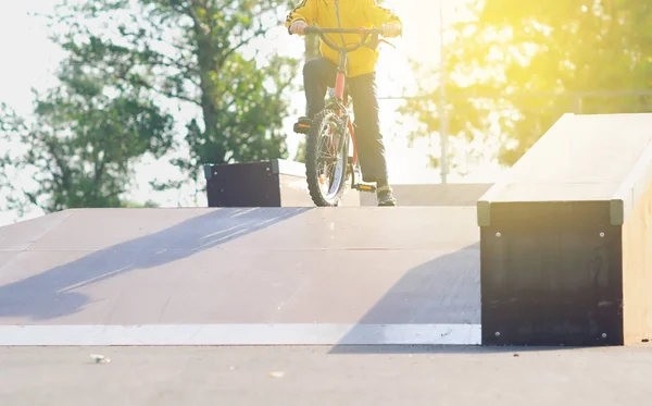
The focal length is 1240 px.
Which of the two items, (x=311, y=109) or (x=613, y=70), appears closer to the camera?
(x=311, y=109)

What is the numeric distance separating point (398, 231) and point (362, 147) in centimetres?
176

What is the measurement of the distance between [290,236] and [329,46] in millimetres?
2163

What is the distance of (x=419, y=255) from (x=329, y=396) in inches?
132

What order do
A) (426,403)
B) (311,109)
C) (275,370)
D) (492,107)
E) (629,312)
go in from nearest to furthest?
(426,403), (275,370), (629,312), (311,109), (492,107)

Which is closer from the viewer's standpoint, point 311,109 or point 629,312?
point 629,312

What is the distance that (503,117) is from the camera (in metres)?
25.1

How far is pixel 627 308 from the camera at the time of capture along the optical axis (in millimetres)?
5699

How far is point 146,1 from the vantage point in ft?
99.9

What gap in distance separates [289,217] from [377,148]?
4.45 ft

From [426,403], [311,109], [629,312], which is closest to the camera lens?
[426,403]

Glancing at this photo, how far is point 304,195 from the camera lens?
44.4 feet

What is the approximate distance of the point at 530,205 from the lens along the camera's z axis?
5.61 metres

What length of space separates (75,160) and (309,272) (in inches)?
1039

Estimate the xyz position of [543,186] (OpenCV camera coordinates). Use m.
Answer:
(1.05, -0.08, 5.95)

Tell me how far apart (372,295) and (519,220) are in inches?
47.8

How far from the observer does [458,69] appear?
1192 inches

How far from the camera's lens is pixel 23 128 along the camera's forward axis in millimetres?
33062

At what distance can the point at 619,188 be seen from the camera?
574 cm

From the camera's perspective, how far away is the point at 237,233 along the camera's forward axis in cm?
822

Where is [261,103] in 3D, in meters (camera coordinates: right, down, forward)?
(-1.59, -2.43, 30.41)

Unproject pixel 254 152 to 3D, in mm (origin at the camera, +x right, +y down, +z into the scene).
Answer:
(-1721, -1209, 29938)

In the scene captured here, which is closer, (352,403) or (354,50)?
(352,403)
